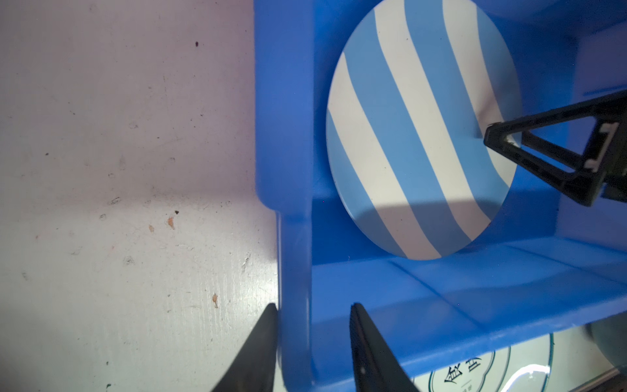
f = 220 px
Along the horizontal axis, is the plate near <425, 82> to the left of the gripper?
Nope.

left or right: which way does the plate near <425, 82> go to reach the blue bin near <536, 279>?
Right.

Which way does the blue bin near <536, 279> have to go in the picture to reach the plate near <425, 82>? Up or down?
Up.

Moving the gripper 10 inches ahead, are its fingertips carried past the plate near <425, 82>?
Yep.

